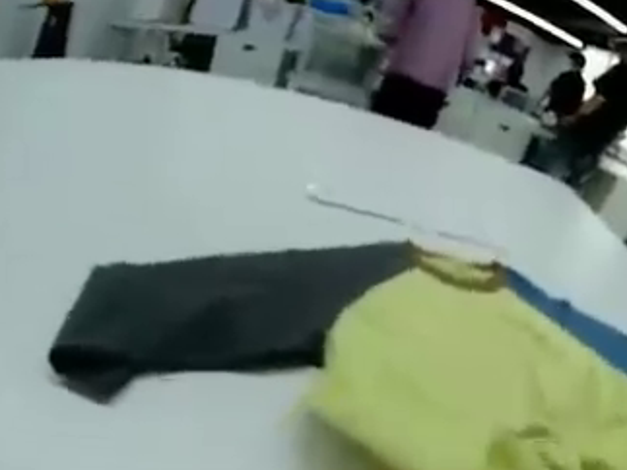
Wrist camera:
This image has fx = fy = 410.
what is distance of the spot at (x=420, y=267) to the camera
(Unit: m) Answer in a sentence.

In camera coordinates, the spot at (x=420, y=267) has a depth of 0.427 m.

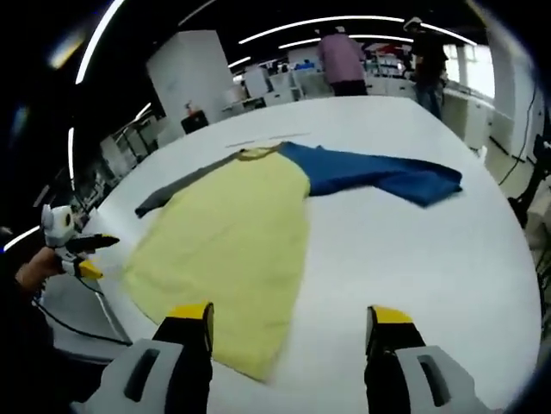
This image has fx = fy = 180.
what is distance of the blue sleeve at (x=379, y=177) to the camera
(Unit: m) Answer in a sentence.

In camera coordinates, the blue sleeve at (x=379, y=177) has a depth of 0.243 m.

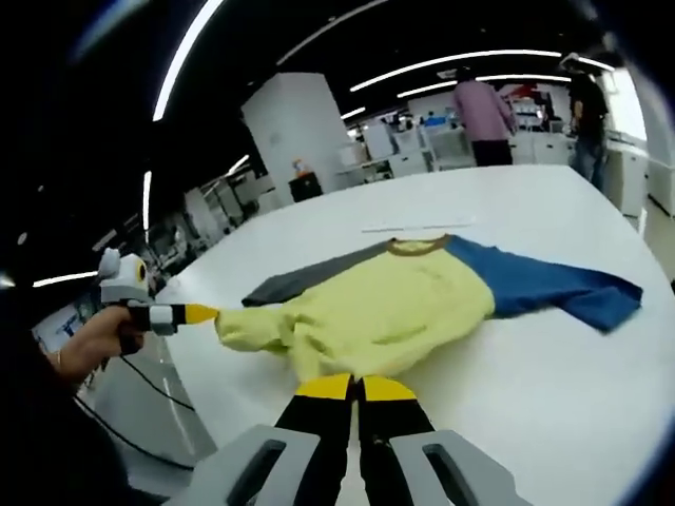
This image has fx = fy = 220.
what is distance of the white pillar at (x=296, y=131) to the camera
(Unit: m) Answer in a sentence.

In camera coordinates, the white pillar at (x=296, y=131) has a depth of 2.471 m.

